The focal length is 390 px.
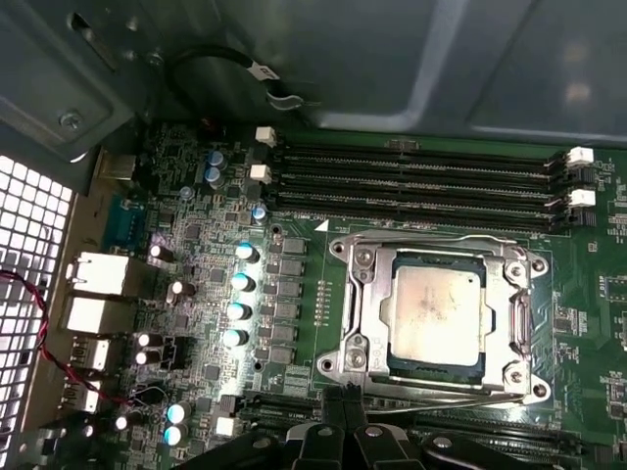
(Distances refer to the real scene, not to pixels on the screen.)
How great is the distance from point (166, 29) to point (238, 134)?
0.224ft

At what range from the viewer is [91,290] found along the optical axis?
16.6 cm

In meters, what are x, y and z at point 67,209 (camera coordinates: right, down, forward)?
(-0.105, -0.014, 0.165)

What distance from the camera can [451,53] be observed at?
144mm

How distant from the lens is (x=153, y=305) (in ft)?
0.630

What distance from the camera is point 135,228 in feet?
0.651

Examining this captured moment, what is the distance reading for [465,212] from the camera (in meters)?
0.187

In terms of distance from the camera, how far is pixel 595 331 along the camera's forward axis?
0.570ft

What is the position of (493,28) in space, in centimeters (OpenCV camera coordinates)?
(6.1, -7.2, 13.0)

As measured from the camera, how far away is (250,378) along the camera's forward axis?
18.2cm

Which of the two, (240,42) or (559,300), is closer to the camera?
(240,42)

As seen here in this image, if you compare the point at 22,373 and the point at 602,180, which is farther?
the point at 602,180

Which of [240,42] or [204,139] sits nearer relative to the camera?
[240,42]

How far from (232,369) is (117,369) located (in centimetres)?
5.5

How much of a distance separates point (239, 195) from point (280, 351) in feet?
0.267

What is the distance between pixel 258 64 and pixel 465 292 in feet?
0.447

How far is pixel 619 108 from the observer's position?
0.537 feet
